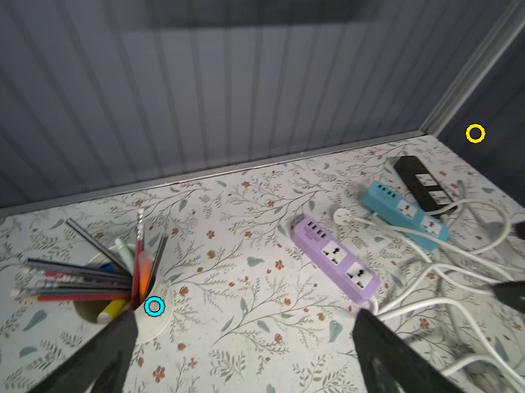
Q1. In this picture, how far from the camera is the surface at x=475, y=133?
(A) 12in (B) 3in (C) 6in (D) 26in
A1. D

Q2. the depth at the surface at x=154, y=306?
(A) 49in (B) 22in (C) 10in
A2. C

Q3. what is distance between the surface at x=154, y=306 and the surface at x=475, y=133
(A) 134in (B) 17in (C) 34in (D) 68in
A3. C

